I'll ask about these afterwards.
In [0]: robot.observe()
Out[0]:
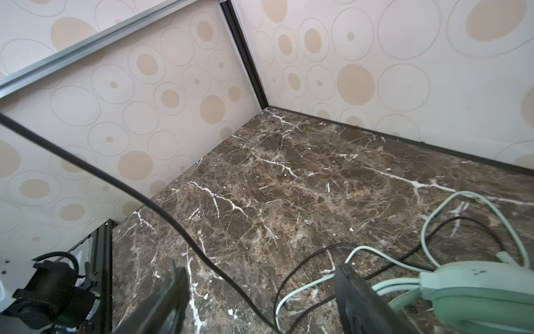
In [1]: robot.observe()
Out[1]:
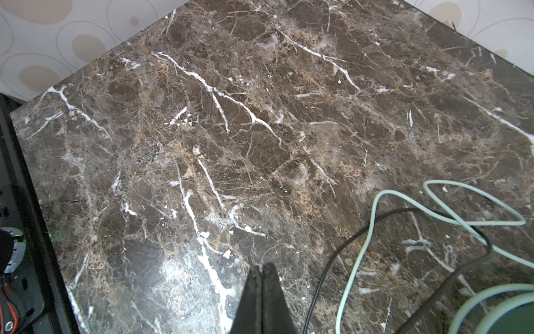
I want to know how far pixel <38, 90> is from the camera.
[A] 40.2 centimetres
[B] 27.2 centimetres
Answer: A
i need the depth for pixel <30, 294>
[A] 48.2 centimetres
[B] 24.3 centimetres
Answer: B
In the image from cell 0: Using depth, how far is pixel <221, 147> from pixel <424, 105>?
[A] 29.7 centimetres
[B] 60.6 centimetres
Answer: B
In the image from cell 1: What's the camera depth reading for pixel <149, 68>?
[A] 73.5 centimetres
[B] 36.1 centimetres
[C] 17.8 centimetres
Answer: B
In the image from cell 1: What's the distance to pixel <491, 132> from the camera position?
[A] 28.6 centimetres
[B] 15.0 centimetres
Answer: A
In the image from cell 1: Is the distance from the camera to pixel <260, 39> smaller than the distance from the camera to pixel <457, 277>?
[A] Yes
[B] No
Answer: B
